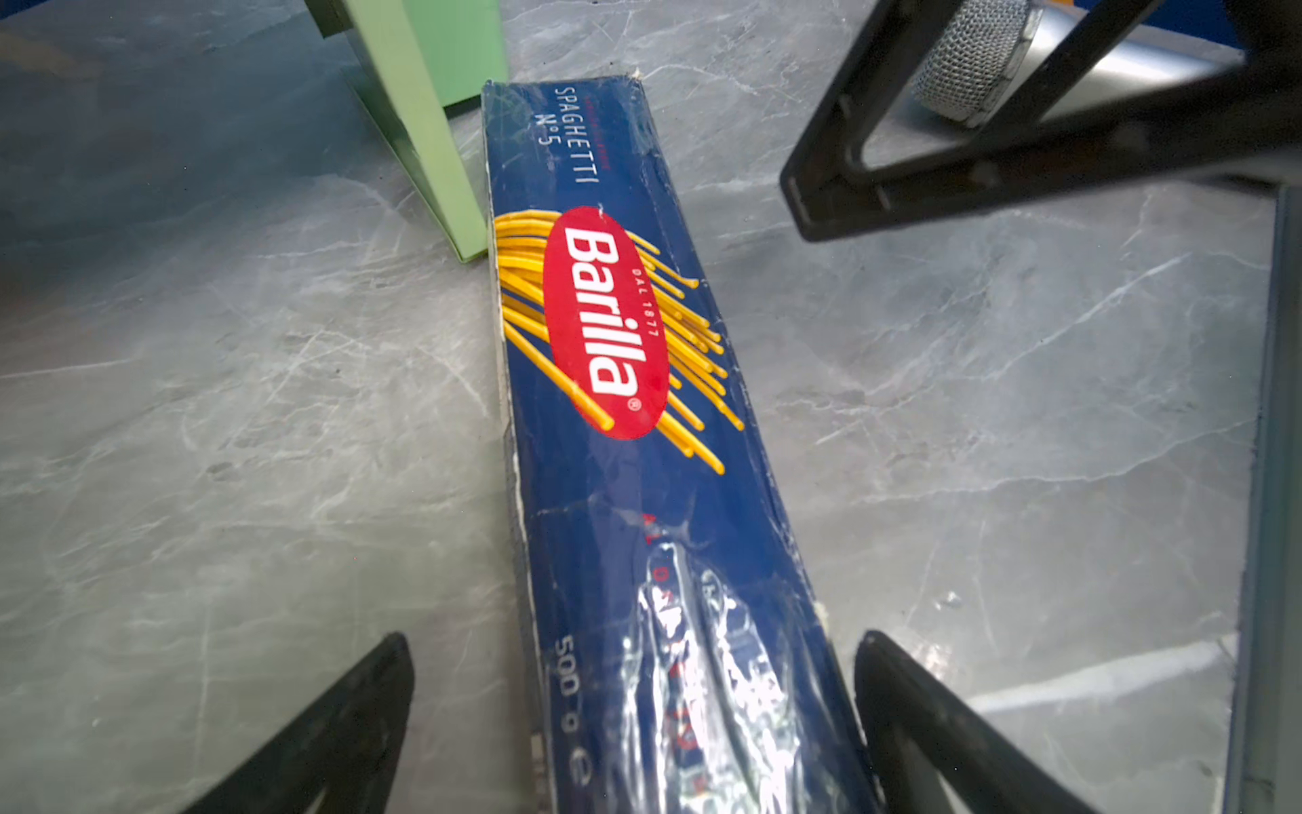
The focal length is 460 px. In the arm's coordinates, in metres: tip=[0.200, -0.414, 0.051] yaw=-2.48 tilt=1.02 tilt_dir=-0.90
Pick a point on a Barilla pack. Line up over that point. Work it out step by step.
Barilla pack: at (694, 705)
Going straight down, the gripper lands at: (631, 662)
Offset right in the picture ≈ 0.011 m
Offset up in the picture ≈ -0.006 m
Picture right, in the arm's axes = (cos(yaw), sin(yaw)) = (cos(-2.48), sin(-2.48)) = (-0.789, -0.614)
Picture up, in the arm's axes = (-sin(yaw), cos(yaw)) = (0.614, -0.789)
Move = offset right × picture right + offset up × picture up = 0.011 × (-0.789, -0.614) + (-0.006) × (0.614, -0.789) = (-0.012, -0.002) m
Target = tip + move = (0.200, -0.414) + (-0.012, -0.002) = (0.188, -0.416) m
Distance to move = √((-0.012)² + (-0.002)²) = 0.012 m
Lined up before the move (within 0.02 m)? 0.012 < 0.02, so yes
